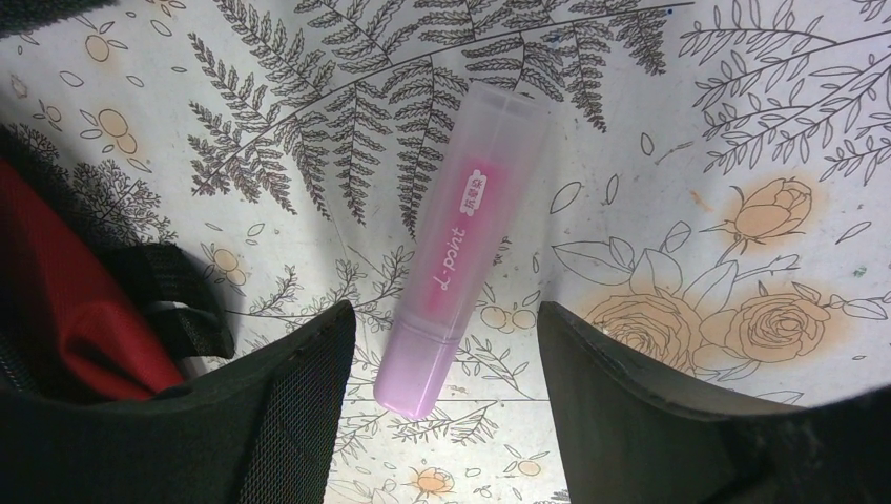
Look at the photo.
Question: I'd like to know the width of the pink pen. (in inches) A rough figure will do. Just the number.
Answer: 1

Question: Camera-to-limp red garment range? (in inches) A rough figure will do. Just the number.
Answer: 6

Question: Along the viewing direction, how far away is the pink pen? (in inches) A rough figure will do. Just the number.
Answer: 5

